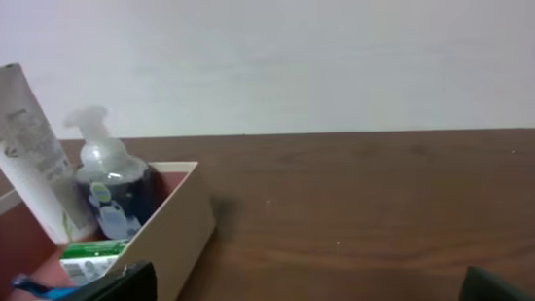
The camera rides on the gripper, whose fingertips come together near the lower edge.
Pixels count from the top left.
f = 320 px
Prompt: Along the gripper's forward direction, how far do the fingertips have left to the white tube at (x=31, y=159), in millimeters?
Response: 210mm

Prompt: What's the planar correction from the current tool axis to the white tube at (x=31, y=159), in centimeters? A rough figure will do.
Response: left: 27cm and down: 4cm

